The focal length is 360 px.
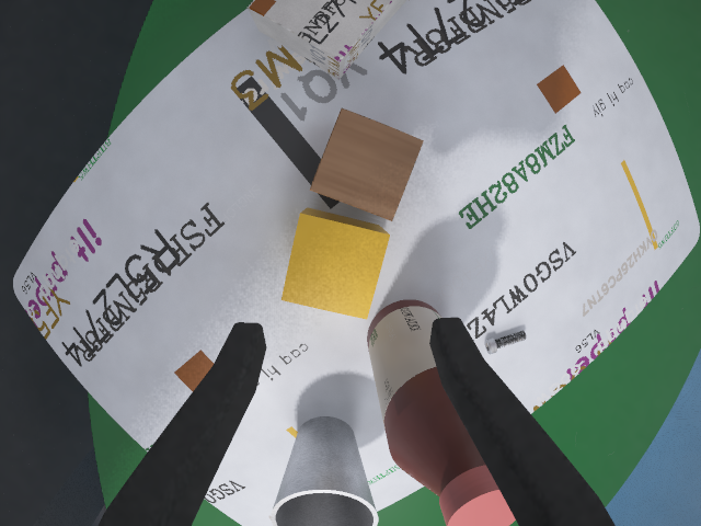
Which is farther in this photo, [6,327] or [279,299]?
[6,327]

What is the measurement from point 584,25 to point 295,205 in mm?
283

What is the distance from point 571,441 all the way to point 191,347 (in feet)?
1.234

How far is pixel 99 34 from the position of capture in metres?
0.442

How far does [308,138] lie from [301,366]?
162 millimetres

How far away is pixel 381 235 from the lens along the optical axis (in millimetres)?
190

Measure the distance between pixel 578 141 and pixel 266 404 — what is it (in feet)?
1.058

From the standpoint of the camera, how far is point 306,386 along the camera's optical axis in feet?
0.861

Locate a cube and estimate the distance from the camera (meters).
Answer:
(335,263), 0.193 meters

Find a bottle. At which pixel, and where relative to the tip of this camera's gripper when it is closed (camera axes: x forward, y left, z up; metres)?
[428,419], offset (0.017, -0.032, -0.038)

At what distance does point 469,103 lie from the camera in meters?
0.223

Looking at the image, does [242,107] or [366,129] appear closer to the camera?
[366,129]

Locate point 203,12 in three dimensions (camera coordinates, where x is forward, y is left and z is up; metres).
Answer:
(0.200, 0.106, 0.180)

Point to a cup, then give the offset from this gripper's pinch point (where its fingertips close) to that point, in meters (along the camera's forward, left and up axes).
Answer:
(324, 471), offset (0.082, 0.015, -0.106)

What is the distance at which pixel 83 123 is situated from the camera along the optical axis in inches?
20.04

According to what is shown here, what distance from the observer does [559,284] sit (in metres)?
0.255

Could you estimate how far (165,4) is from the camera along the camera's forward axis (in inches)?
7.70

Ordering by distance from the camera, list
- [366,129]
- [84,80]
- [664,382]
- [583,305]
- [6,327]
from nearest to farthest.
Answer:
1. [366,129]
2. [583,305]
3. [664,382]
4. [6,327]
5. [84,80]

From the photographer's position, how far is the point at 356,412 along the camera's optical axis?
26.9 centimetres

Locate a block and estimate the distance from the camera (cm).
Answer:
[366, 164], 18.4 cm

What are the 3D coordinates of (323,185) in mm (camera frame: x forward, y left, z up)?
(185, 14, 41)

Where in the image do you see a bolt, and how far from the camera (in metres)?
(504, 341), 0.253 metres
